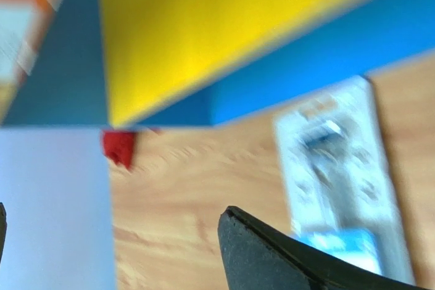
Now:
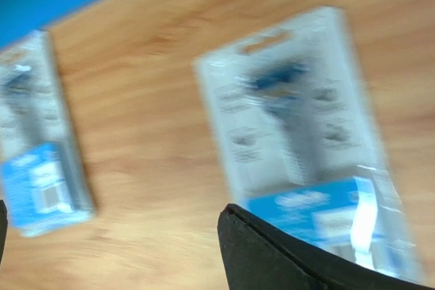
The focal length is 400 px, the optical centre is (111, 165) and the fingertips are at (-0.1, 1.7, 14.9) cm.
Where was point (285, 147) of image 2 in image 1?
out of view
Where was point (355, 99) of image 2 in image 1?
out of view
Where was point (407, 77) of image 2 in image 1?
out of view
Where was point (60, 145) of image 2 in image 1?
[382, 234]
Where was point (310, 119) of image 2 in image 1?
out of view
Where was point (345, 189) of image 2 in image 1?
out of view
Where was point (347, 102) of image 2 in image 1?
out of view
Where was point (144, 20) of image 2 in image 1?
out of view
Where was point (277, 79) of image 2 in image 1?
out of view
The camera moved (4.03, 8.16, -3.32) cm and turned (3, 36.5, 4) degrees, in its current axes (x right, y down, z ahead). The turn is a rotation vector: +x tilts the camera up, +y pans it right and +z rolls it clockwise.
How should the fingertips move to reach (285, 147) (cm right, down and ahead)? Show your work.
Match in image 1: out of view, so can't triangulate
Estimated depth ~ 28.7 cm
Right of the camera ~ 12.6 cm
Down from the camera ~ -1.4 cm
From the fingertips = (right, down, depth) - fingertips = (12.6, -1.4, 28.7) - (-0.1, 1.7, 14.9) = (12.7, -3.1, 13.8) cm
Between the fingers? no
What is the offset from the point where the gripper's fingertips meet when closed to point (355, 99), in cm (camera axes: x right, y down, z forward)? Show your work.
Match in image 1: out of view, so can't triangulate
Estimated depth ~ 26.6 cm
Right of the camera ~ 16.5 cm
Down from the camera ~ -4.5 cm
From the fingertips = (right, down, depth) - fingertips = (16.5, -4.5, 26.6) - (-0.1, 1.7, 14.9) = (16.6, -6.2, 11.7) cm
Between the fingers? no
